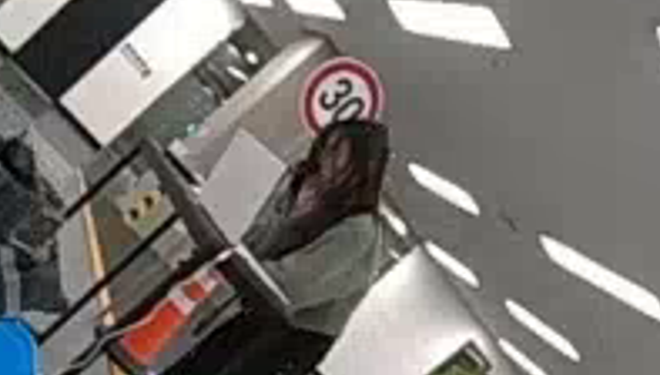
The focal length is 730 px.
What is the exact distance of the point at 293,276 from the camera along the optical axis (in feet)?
6.889

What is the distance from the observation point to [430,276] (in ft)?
27.330

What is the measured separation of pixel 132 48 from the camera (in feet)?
24.879

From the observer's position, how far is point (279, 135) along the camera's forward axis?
22.217 feet

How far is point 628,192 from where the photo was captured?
4348 mm

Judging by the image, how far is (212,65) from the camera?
7.784 m

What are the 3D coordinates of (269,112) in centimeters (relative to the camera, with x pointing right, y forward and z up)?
(-57.0, 672.5, 67.6)

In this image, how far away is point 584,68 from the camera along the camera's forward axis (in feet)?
12.507

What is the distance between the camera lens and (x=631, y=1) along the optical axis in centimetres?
316.9

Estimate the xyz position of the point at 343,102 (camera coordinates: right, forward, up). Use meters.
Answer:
(0.052, 3.919, 0.437)

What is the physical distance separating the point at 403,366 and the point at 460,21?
4.836m

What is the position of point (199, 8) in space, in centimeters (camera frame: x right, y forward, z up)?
(-139.0, 773.5, 186.9)

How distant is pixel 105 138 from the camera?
7.512 metres
